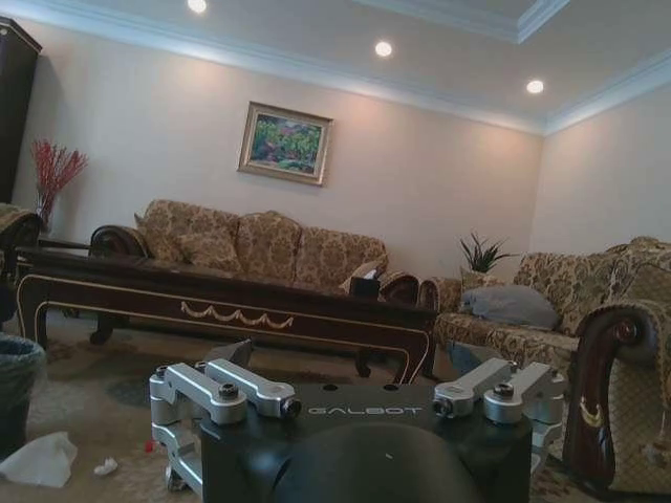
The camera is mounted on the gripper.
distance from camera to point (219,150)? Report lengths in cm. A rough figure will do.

Approx. 349cm

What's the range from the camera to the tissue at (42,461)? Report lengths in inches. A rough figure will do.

Approx. 37in

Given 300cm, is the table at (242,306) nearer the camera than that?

Yes

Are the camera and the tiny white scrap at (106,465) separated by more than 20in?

Yes

